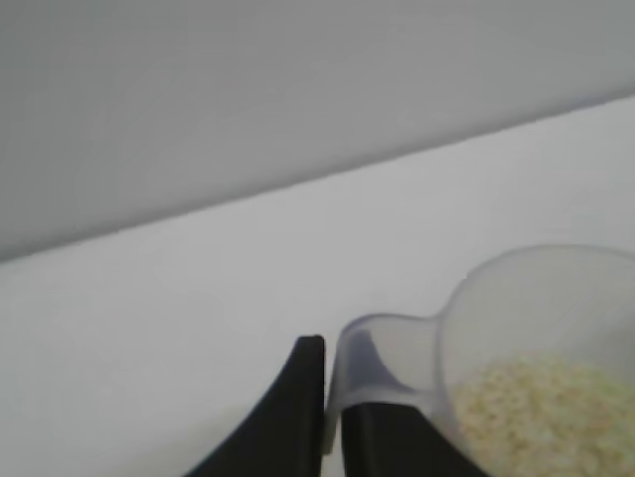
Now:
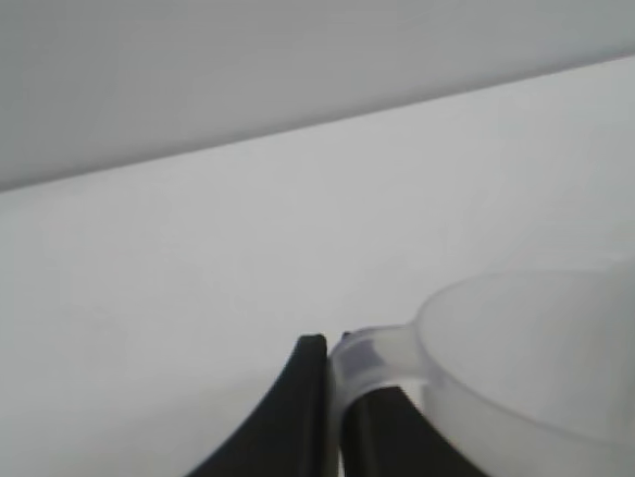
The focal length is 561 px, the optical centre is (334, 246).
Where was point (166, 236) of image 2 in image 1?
[101, 336]
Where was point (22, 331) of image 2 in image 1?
out of view
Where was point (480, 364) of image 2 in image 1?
hidden
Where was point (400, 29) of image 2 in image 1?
[342, 109]
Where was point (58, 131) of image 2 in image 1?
out of view
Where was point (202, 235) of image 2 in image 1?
[139, 333]
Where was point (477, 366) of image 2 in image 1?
hidden
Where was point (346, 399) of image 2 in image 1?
on the gripper
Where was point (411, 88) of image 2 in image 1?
[357, 163]
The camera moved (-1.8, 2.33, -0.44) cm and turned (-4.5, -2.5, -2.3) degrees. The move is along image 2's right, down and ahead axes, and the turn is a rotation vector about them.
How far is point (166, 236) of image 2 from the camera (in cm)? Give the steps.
In image 1: (101, 336)
Lens distortion: small
Without the rotation = (101, 336) rotated by (4.5, 2.5, 2.3) degrees = (129, 281)
Parallax in y = 281 - 236 = 45 px
Pixels from centre = 281 - 246 = 35 px
Depth = (focal length * move down - pixels from centre * move ahead) / parallax = (561 * 2.33 - 35 * (-0.44)) / 45 = (1307.13 - (-15.4)) / 45 = 1322.53 / 45 = 29.4 cm
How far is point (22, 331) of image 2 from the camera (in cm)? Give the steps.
In image 1: out of view, so can't triangulate
Estimated depth: about 24.8 cm
